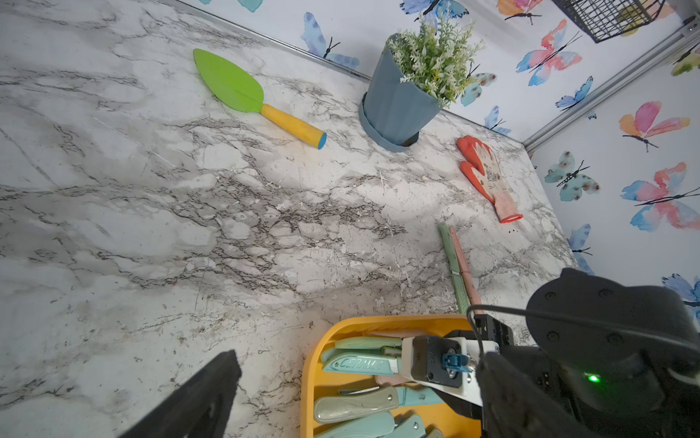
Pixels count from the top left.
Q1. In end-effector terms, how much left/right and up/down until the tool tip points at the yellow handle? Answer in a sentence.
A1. To line the gripper up with the yellow handle, it should move 0.097 m to the left and 0.048 m up.

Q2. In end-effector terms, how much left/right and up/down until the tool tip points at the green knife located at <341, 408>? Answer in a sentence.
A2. To line the gripper up with the green knife located at <341, 408>, it should move 0.012 m to the left and 0.181 m down.

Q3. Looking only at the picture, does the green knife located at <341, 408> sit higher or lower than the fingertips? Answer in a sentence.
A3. The green knife located at <341, 408> is lower in the picture.

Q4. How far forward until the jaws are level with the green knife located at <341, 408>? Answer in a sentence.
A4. Projected onto the approach axis, the distance from the fingertips to the green knife located at <341, 408> comes to 0.081 m.

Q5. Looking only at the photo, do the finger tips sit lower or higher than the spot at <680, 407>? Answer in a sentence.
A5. The finger tips are higher in the photo.

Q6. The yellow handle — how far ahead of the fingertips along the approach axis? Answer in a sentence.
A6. Along the gripper's pointing direction, the yellow handle lies ahead of the fingertips by 0.328 m.

